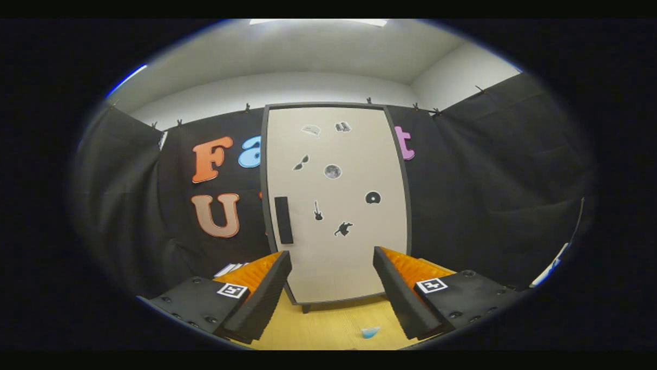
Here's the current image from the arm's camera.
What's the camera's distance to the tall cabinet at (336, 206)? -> 45.0 centimetres.
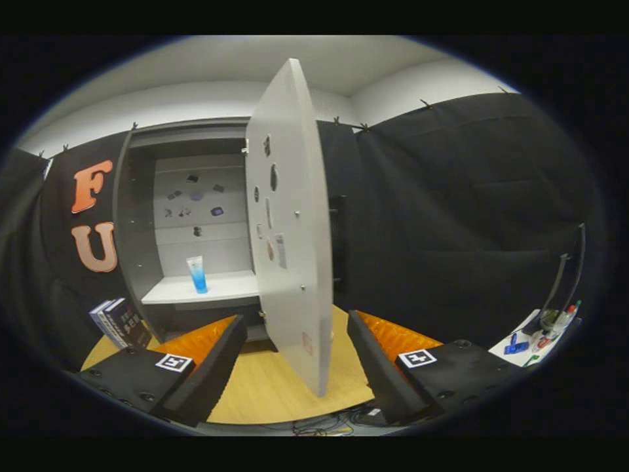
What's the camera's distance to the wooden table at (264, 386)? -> 46.6 centimetres.
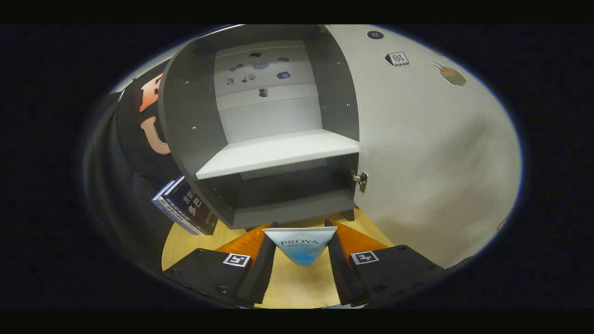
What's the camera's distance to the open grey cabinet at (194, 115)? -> 30.4 centimetres.
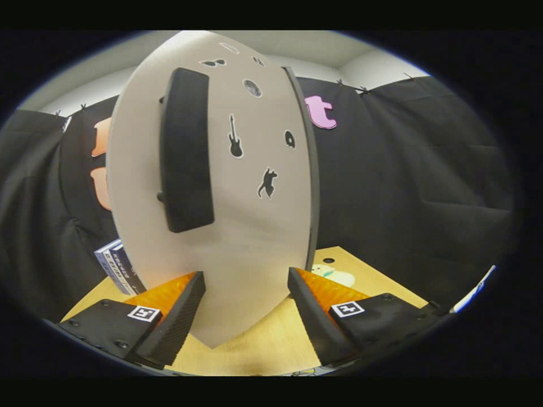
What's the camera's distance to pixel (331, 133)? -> 97.6 centimetres.
